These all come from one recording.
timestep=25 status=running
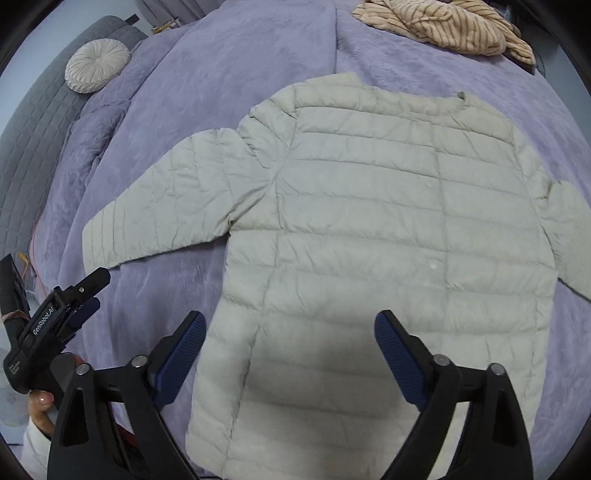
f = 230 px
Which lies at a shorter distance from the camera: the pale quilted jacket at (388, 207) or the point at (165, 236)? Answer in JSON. {"result": "pale quilted jacket at (388, 207)"}
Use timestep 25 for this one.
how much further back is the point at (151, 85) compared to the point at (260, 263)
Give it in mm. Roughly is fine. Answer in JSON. {"result_mm": 226}
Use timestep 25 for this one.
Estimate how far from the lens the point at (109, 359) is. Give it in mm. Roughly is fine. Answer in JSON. {"result_mm": 294}
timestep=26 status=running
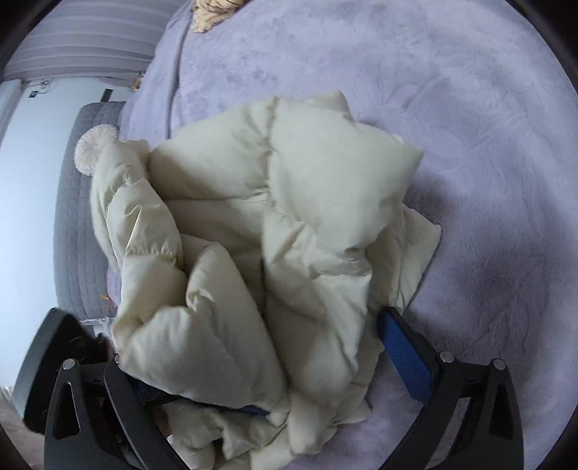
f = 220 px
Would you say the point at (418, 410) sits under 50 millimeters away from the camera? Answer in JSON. {"result": false}
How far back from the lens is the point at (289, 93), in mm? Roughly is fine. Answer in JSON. {"result_mm": 180}
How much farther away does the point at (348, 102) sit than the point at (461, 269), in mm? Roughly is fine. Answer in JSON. {"result_mm": 46}
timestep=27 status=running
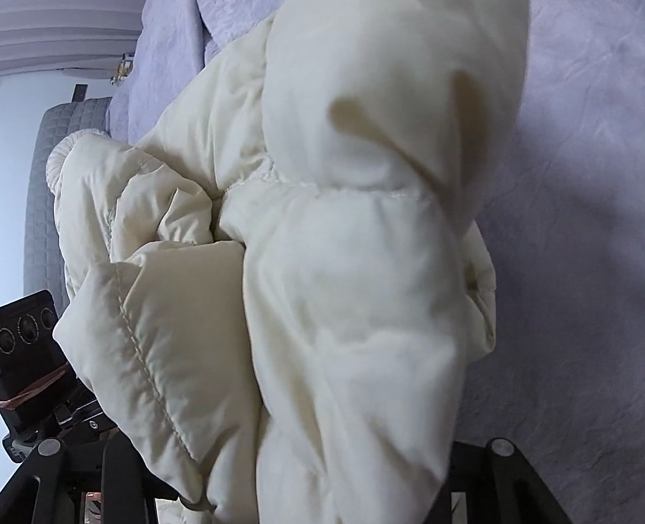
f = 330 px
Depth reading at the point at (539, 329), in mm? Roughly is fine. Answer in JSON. {"result_mm": 119}
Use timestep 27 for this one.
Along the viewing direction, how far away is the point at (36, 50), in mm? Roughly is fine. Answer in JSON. {"result_mm": 1231}
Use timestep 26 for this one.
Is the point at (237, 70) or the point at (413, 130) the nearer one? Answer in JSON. {"result": "point at (413, 130)"}
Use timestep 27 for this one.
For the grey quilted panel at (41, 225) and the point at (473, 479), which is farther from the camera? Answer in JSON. {"result": "grey quilted panel at (41, 225)"}
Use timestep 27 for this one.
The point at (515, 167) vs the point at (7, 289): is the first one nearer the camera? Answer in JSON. {"result": true}
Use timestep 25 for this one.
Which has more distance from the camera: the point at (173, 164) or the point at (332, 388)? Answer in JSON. {"result": "point at (173, 164)"}
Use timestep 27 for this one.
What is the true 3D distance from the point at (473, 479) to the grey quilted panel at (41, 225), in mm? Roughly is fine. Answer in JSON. {"result_mm": 1846}
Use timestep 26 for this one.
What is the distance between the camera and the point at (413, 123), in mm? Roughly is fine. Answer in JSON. {"result_mm": 110}
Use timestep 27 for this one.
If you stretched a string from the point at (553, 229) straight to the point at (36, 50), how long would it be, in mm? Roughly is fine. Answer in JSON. {"result_mm": 2676}
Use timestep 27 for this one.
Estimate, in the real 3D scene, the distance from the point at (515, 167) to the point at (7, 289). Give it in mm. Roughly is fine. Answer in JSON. {"result_mm": 2100}
